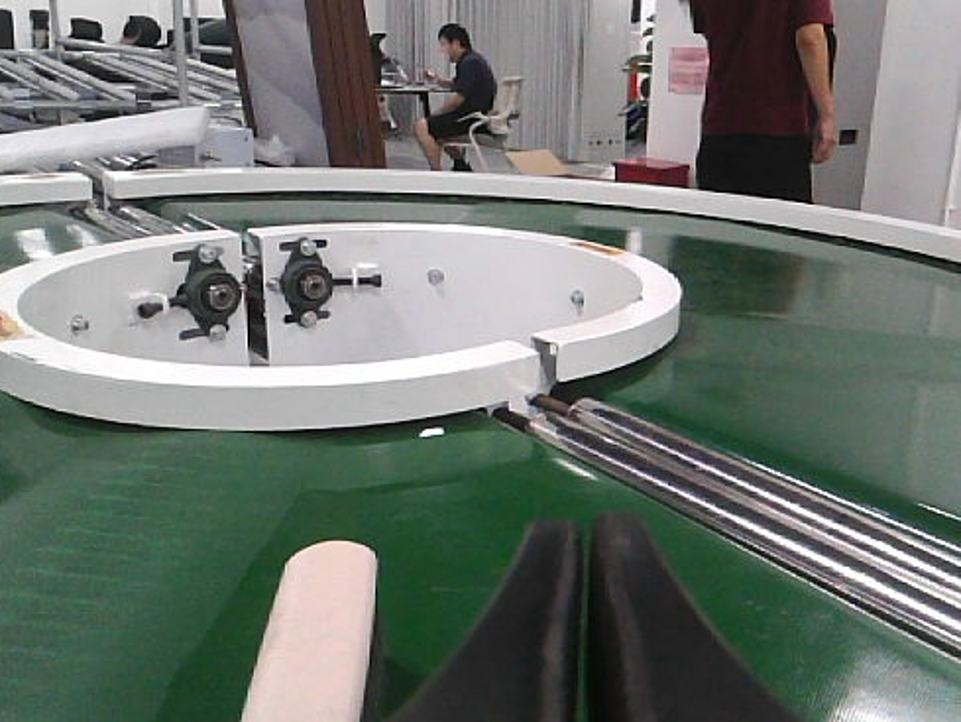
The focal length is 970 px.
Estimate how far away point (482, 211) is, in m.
1.59
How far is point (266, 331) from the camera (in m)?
1.14
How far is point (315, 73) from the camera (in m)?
2.04
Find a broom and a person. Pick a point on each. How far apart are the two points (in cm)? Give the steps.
Broom: pixel (311, 675), depth ≈ 32.5 cm
Person: pixel (761, 44), depth ≈ 290.6 cm
Difference in the image plane ≈ 117.4 cm
Depth difference = 290.6 − 32.5 = 258.1 cm
Distance = √(difference in the image plane² + depth difference²) = √(117.4² + 258.1²) = 283.5 cm
